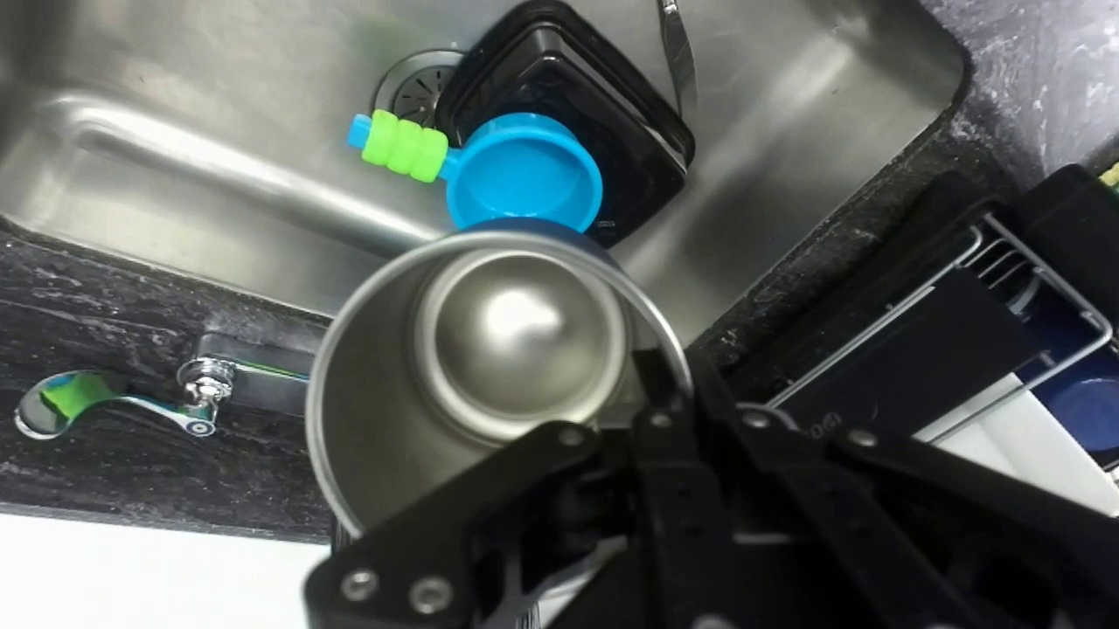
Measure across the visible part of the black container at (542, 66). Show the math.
True size ~ 21.3 cm
Edges: (476, 43), (658, 210)
Apparent size = sqrt((658 - 476)**2 + (210 - 43)**2) = 247 px
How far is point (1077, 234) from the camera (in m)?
0.429
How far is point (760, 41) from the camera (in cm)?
50.3
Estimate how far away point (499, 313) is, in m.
0.221
